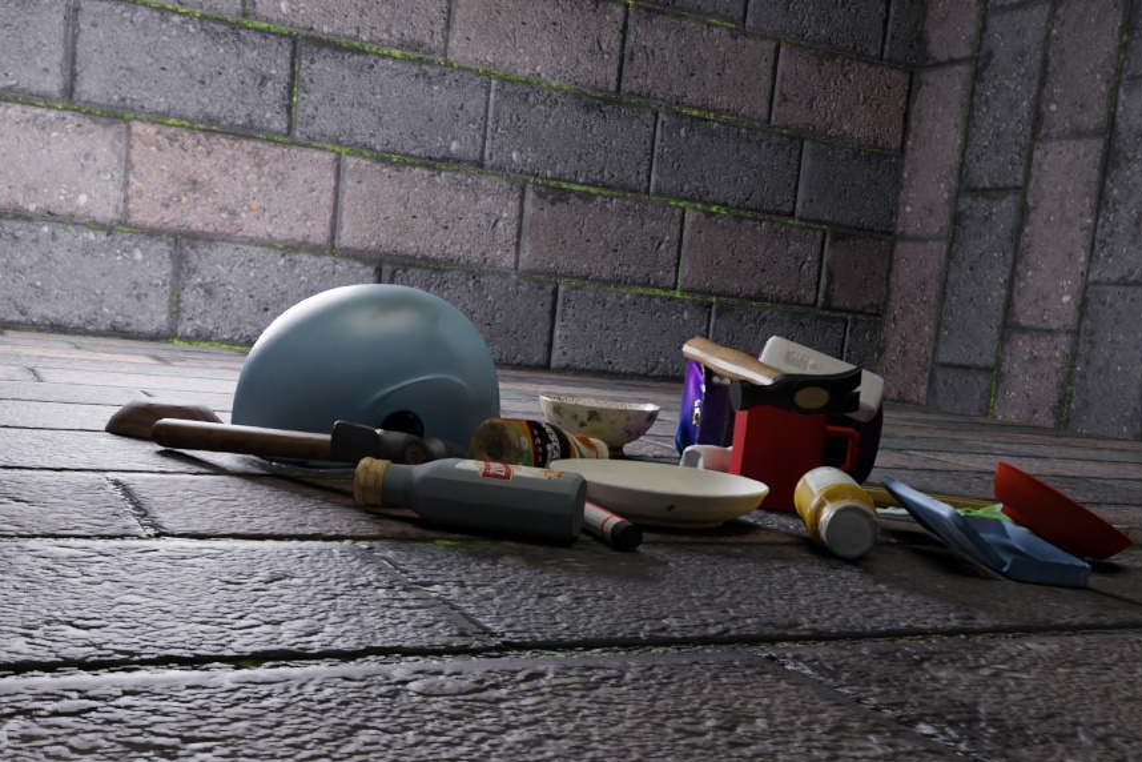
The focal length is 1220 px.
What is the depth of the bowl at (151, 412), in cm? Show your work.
Edges: (107, 421), (222, 421)
Real span ≈ 11.4 cm
Span in the image = 222 − 107 = 115 px
Depth = focal length × real span ÷ span in the image = 1220 × 11.4 ÷ 115 = 120.9 cm
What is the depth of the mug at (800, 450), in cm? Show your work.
Edges: (730, 459), (856, 459)
Real span ≈ 11.9 cm
Span in the image = 856 − 730 = 126 px
Depth = focal length × real span ÷ span in the image = 1220 × 11.9 ÷ 126 = 115.2 cm
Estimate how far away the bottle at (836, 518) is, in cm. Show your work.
Edges: (835, 468), (835, 556)
Real span ≈ 6.8 cm
Span in the image = 556 − 468 = 88 px
Depth = focal length × real span ÷ span in the image = 1220 × 6.8 ÷ 88 = 94.3 cm
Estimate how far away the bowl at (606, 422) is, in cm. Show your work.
Edges: (538, 401), (658, 414)
Real span ≈ 14.1 cm
Span in the image = √((658 − 538)² + (414 − 401)²) = 121 px
Depth = focal length × real span ÷ span in the image = 1220 × 14.1 ÷ 121 = 142.2 cm
